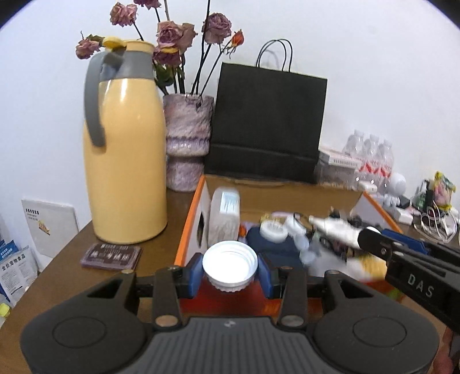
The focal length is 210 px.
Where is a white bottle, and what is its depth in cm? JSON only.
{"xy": [224, 216], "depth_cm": 28.0}
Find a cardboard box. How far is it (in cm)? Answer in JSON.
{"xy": [261, 198], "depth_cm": 38.9}
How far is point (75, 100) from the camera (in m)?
0.518
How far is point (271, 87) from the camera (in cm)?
42.2
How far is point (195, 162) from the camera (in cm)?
50.7
